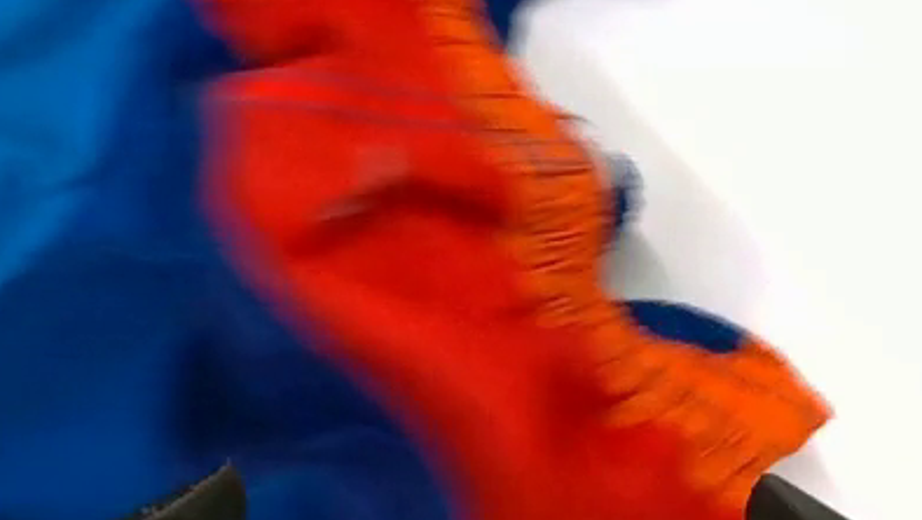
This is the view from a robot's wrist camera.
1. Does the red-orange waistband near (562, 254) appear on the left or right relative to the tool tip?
Right.
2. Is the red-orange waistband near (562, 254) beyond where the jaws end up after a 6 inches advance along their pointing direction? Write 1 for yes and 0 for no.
0
